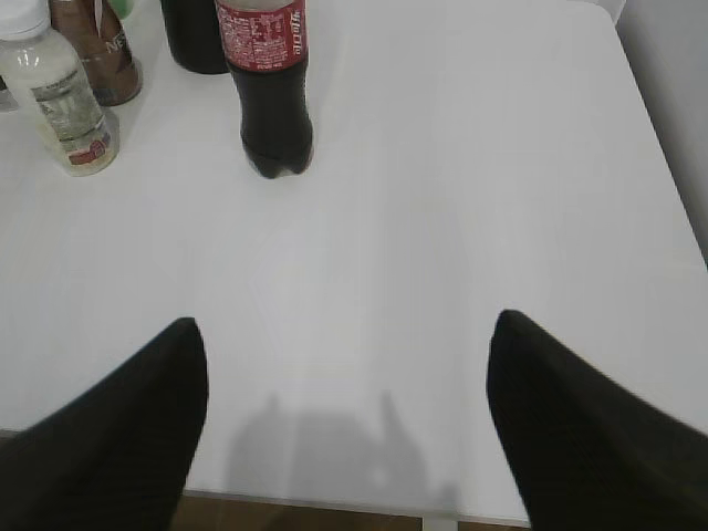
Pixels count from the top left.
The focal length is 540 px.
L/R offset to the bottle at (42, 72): 204 mm to the left.
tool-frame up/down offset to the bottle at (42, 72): 26 mm up.
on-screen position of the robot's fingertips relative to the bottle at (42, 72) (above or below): Below.
